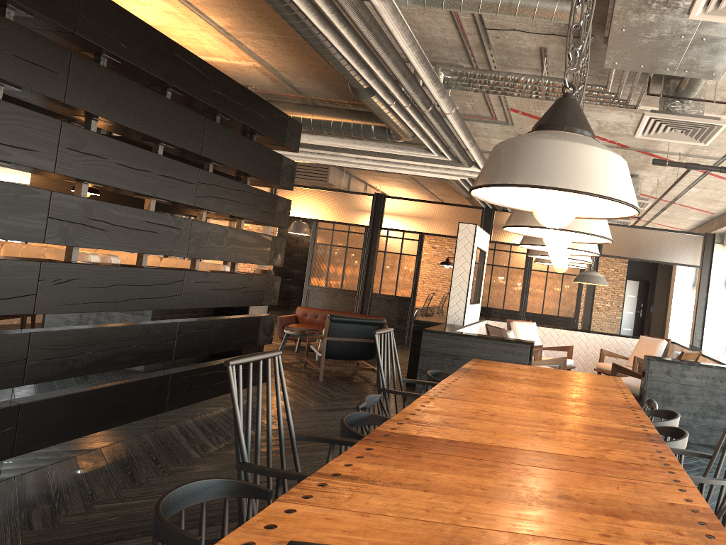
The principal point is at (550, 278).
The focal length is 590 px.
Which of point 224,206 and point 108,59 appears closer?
point 108,59

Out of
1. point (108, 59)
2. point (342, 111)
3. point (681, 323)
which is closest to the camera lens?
point (108, 59)

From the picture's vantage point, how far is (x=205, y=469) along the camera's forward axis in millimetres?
3716

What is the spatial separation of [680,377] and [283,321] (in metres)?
6.43

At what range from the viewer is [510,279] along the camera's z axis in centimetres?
1149

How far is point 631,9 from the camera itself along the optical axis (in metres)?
3.03

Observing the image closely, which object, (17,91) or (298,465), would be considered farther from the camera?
(17,91)

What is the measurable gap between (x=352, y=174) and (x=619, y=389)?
8672 millimetres

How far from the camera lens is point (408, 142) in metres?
7.72

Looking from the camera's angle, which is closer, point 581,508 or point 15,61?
point 581,508

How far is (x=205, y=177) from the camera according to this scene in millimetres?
4502

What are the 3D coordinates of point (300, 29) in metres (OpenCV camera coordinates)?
(-1.54, -1.53, 3.64)

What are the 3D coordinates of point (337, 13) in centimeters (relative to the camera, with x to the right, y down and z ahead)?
(-117, -145, 323)

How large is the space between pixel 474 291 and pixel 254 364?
3.04 m

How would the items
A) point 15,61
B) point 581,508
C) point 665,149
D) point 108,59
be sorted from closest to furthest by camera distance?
point 581,508 < point 15,61 < point 108,59 < point 665,149

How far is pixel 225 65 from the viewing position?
5.51m

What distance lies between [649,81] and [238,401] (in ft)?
10.3

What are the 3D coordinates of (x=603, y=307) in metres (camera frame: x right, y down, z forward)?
(1.38, 0.75, 15.15)

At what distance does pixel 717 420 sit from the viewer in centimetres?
614

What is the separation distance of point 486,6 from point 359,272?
9149 millimetres

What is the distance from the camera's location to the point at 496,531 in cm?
141

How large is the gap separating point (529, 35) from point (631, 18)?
112 cm

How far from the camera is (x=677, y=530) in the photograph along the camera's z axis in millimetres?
1555
